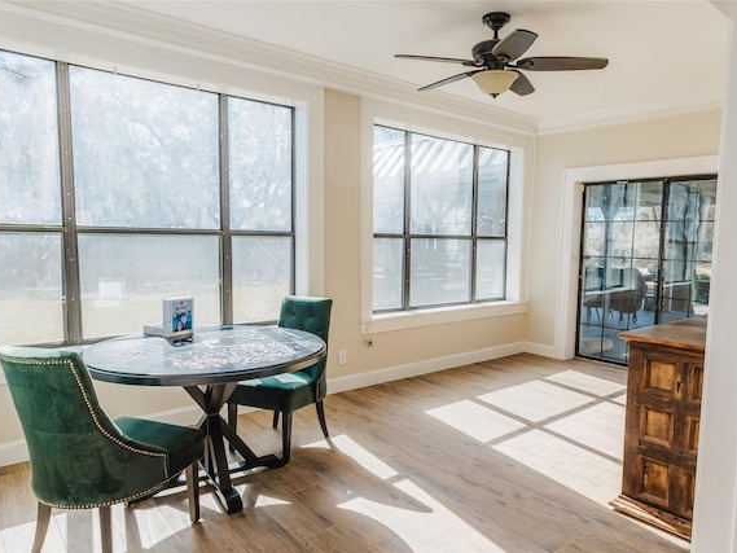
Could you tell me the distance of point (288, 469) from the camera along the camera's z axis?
2840mm

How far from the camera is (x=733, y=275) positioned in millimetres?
1526

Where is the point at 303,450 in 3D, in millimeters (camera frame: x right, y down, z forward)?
(-413, 1111, 3101)

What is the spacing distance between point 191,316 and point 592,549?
242cm

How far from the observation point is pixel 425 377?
15.6 ft

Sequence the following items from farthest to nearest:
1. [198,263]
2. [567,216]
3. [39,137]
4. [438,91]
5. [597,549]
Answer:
[567,216] > [438,91] > [198,263] > [39,137] > [597,549]

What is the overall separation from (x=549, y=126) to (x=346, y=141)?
8.71 ft

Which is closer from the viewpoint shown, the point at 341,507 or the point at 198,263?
the point at 341,507

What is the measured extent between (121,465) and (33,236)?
6.14 feet

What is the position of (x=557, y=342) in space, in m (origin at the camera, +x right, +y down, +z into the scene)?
(2.17, 0.76, 5.50)

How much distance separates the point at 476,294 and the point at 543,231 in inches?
42.8

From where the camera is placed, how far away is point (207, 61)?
3.39m

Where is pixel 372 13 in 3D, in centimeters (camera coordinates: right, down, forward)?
(2, -159, 291)

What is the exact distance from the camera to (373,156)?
4414mm

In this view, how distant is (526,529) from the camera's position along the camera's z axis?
228cm

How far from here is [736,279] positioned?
4.98 feet

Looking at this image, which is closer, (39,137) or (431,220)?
(39,137)

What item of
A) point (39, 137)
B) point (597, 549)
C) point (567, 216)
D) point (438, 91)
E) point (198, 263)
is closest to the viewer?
point (597, 549)

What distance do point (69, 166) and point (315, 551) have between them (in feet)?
8.86

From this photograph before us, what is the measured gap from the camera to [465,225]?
5.43 metres

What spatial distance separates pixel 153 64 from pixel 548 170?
4.20 metres

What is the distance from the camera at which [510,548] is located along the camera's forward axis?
214cm

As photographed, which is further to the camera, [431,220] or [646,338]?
[431,220]
